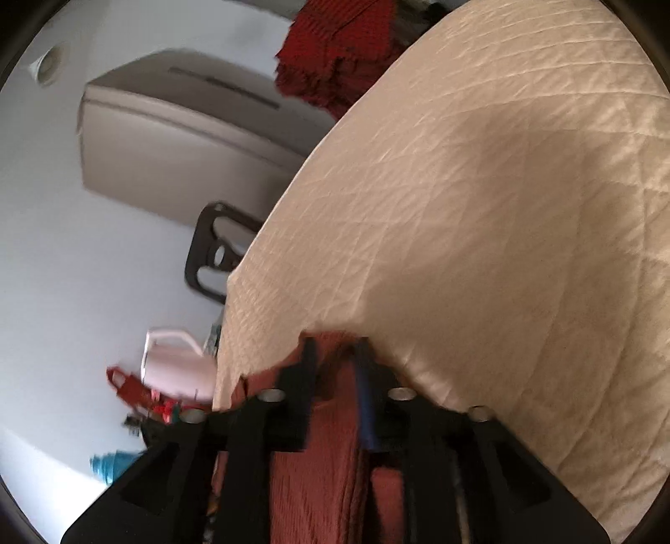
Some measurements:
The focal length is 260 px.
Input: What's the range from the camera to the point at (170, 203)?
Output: 102.4 cm
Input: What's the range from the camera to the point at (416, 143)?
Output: 16.8 cm
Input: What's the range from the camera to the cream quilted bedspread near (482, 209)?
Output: 10.6 cm
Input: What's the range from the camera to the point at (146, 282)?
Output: 94.3 cm
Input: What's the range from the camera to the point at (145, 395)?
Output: 67.8 cm
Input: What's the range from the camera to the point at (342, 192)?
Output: 25.3 cm
